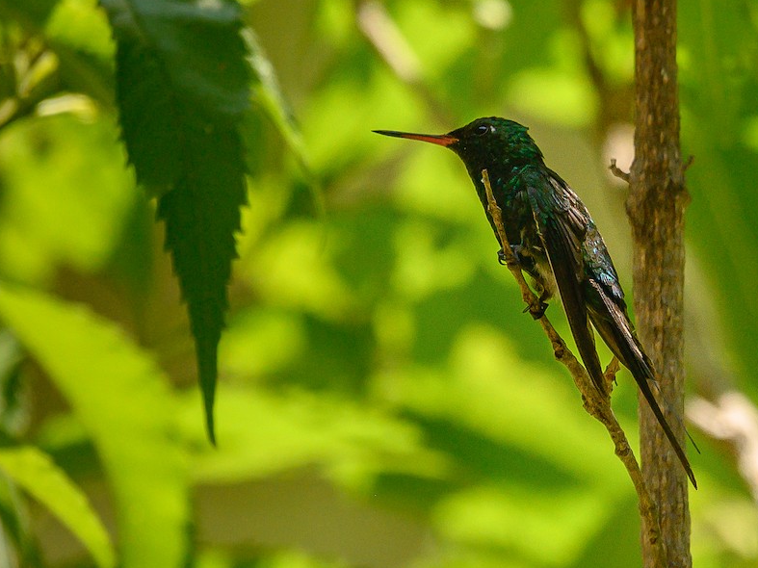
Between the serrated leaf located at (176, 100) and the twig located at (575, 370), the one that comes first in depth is the twig.
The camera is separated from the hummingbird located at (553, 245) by 33.8 cm.
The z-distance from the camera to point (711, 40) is 43.4 cm.
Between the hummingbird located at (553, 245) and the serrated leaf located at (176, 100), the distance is 10.0 cm.
